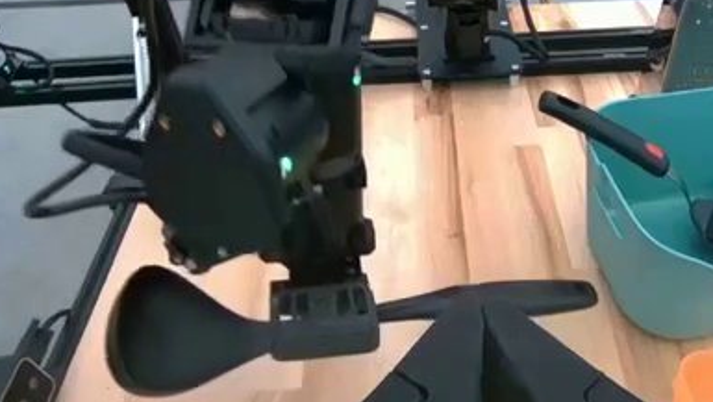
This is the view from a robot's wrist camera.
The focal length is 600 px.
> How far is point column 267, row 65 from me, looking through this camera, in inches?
10.1 in
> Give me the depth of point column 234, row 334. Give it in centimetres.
40.5 cm
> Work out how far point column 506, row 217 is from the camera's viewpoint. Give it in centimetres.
57.2 cm
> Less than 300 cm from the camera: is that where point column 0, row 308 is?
Yes
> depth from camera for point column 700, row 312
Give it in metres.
0.400 m
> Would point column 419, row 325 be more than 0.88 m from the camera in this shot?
No
